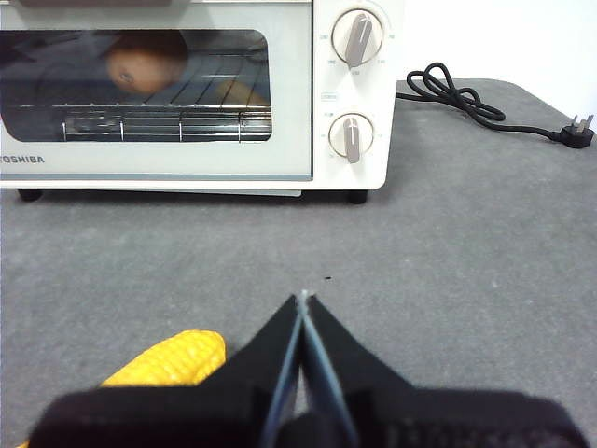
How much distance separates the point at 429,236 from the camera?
14.24 inches

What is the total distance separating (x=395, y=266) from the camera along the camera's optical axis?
32.8 cm

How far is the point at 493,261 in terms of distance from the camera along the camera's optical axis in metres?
0.334

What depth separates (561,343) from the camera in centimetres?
26.7

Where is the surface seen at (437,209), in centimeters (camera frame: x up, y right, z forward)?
(1.2, 12.4, 39.8)

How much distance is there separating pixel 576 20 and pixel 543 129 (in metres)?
0.321

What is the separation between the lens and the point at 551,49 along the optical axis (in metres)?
0.730

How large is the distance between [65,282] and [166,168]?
121mm

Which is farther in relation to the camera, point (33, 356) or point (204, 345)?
point (33, 356)

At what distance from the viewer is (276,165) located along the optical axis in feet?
1.193

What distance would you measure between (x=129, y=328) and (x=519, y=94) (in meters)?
0.684

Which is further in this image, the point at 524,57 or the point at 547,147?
the point at 524,57

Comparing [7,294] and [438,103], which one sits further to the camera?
[438,103]

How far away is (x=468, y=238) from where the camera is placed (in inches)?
14.15

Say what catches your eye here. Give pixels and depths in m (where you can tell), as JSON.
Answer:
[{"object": "oven", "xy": [294, 103], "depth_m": 0.333}, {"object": "potato", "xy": [145, 66]}, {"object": "table", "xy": [466, 243], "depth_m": 0.354}]

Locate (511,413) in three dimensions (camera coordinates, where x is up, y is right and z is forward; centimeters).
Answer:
(-2.5, 2.7, 5.4)

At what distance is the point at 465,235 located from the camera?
1.192ft

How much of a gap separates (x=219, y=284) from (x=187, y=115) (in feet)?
0.463
